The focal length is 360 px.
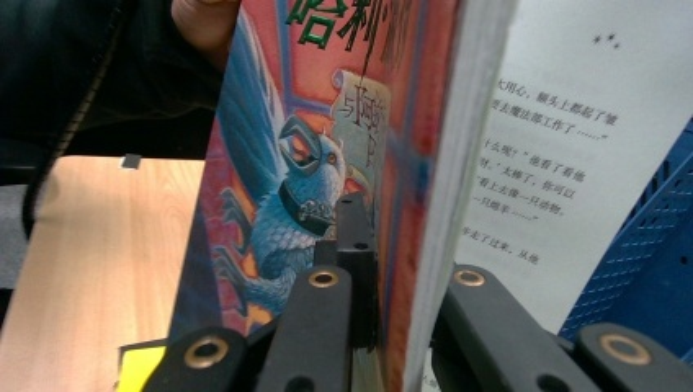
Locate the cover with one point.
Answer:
[303,188]

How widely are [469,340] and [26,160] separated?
0.46 m

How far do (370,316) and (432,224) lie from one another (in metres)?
0.04

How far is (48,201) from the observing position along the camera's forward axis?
389 millimetres

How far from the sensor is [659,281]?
0.37 m

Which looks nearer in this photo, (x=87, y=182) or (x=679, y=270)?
(x=679, y=270)

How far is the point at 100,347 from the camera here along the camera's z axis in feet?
0.86

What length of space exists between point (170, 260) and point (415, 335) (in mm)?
357

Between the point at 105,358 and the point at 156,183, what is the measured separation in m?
0.27

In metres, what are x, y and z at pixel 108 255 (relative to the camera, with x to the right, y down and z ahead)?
(-0.231, 0.058, 0.343)

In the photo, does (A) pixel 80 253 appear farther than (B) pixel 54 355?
Yes

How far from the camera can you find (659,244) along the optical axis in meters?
0.36

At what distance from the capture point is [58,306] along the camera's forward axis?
0.28 m

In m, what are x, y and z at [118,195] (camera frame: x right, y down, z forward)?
(-0.280, -0.001, 0.434)

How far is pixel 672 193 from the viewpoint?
30.9 centimetres

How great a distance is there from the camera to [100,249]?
0.35m

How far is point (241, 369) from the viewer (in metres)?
0.05

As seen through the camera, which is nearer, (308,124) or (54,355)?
(308,124)
